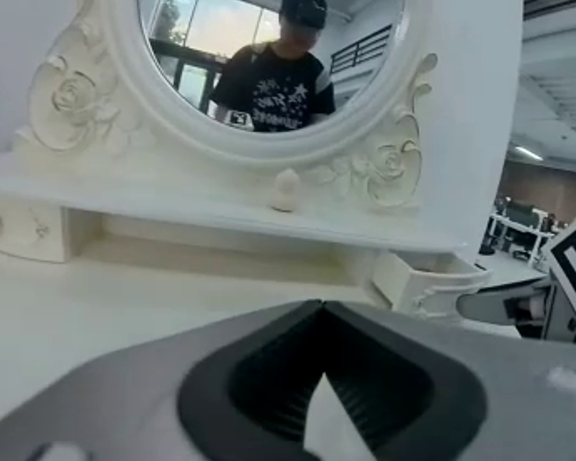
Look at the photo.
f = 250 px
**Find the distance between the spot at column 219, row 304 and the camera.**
11.1 in

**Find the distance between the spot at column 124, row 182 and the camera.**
11.8 in

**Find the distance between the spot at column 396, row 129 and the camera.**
15.3 in

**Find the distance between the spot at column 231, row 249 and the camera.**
15.5 in

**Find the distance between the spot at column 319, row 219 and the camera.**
13.8 in

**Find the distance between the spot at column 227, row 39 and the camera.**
12.3 in

